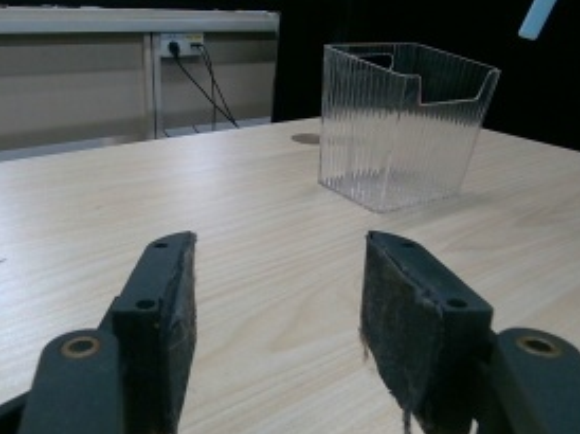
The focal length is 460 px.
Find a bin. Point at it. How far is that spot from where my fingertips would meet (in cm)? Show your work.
Where the fingertips would meet: pixel (285, 260), depth ≈ 11.2 cm
Bin: pixel (405, 125), depth ≈ 31.9 cm
Forward = object depth - fingertip depth = 31.9 - 11.2 = 20.7 cm
Right of the fingertips ≈ 10.3 cm
Down from the fingertips ≈ -8.2 cm
Straight-line distance = sqrt(forward^2 + right^2 + down^2) = sqrt(20.7^2 + 10.3^2 + (-8.2)^2) = 24.5 cm
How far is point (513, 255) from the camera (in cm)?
30.3
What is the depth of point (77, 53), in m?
1.419
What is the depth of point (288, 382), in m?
0.195
